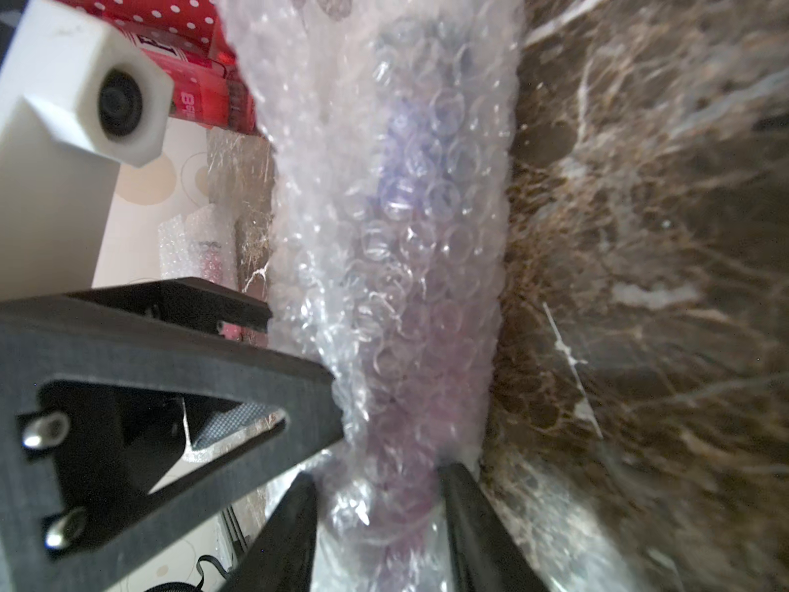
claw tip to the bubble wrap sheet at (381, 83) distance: 99 mm
